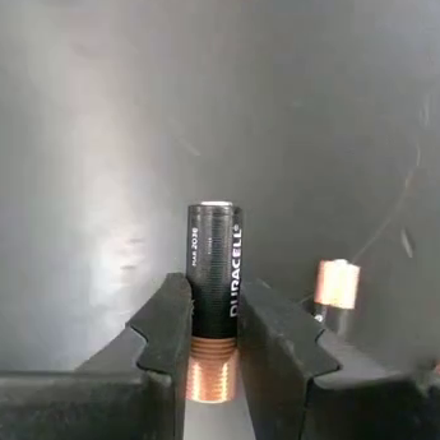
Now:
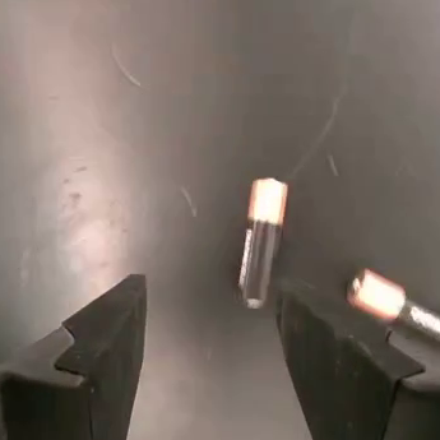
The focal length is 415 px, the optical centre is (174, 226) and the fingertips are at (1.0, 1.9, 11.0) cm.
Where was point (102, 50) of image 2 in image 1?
[159, 121]
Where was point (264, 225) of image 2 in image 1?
[335, 309]
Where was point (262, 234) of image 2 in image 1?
[331, 317]
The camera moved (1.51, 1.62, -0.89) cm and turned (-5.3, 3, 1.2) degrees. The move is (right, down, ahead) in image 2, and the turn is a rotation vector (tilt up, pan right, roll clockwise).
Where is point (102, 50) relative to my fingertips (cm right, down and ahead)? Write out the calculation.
Same point in image 1: (159, 121)
Lens distortion: small
Corrected for the turn = (159, 121) rotated by (5.3, -3, -1.2) degrees = (134, 79)
Disparity in x = 134 - 102 = 32 px
Pixels from centre = 134 - 174 = -40 px
Depth = (focal length · move right - pixels from centre · move ahead) / disparity = (415 · 1.51 - (-40) · (-0.89)) / 32 = (626.65 - 35.6) / 32 = 591.05 / 32 = 18.5 cm
Right of the camera = (x - centre x) · depth / focal length = (102 - 174) · 18.5 / 415 = -3.2 cm
Down from the camera = (y - centre y) · depth / focal length = (50 - 226) · 18.5 / 415 = -7.8 cm
Offset = (right, down, depth) - fingertips = (-3.2, -7.8, 18.5) - (1.0, 1.9, 11.0) = (-4.2, -9.7, 7.5) cm
Would closing now pinch that exact spot? no
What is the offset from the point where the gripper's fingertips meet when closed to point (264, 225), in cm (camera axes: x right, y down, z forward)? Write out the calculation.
Same point in image 1: (335, 309)
Lens distortion: small
Corrected for the turn = (335, 309) rotated by (5.3, -3, -1.2) degrees = (310, 265)
Disparity in x = 310 - 264 = 46 px
Pixels from centre = 310 - 174 = 136 px
Depth = (focal length · move right - pixels from centre · move ahead) / disparity = (415 · 1.51 - 136 · (-0.89)) / 46 = (626.65 - (-121.04)) / 46 = 747.69 / 46 = 16.3 cm
Right of the camera = (x - centre x) · depth / focal length = (264 - 174) · 16.3 / 415 = 3.5 cm
Down from the camera = (y - centre y) · depth / focal length = (225 - 226) · 16.3 / 415 = 0.0 cm
Offset = (right, down, depth) - fingertips = (3.5, 0.0, 16.3) - (1.0, 1.9, 11.0) = (2.5, -1.9, 5.3) cm
Would closing now pinch that exact spot? no
